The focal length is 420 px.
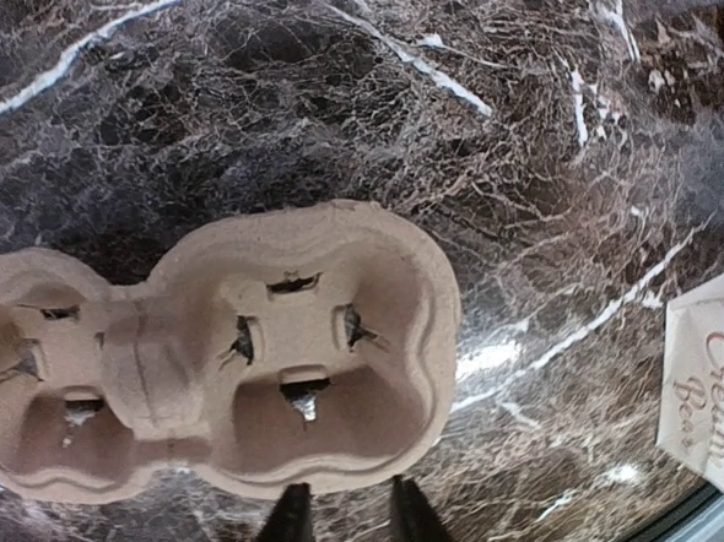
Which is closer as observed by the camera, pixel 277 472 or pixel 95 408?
pixel 277 472

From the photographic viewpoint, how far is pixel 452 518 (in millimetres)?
210

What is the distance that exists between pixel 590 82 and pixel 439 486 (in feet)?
0.74

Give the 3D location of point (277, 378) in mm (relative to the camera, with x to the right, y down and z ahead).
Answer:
(-36, 47, 176)

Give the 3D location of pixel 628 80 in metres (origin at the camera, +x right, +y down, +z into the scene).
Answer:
(0.149, -0.106, 0.186)

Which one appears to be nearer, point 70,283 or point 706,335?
point 70,283

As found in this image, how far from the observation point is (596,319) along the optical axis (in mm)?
204

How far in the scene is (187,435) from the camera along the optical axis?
0.14 meters

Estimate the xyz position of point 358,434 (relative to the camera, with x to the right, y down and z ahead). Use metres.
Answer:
(-0.001, 0.064, 0.156)

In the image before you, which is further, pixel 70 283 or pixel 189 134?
pixel 189 134

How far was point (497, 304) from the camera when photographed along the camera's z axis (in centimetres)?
19.1

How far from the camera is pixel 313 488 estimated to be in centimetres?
14.3

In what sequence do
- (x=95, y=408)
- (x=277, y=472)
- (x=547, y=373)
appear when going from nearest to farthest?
(x=277, y=472), (x=95, y=408), (x=547, y=373)

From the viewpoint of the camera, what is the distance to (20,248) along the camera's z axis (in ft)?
0.49

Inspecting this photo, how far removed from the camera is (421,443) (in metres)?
0.15

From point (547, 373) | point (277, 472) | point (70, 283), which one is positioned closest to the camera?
point (70, 283)

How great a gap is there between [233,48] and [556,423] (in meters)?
0.25

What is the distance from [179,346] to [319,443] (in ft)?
0.21

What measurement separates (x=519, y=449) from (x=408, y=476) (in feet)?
0.21

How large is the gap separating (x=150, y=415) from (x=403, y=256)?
102 mm

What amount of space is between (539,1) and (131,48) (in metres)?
0.19

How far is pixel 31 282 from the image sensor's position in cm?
11.5

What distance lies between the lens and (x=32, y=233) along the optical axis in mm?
148
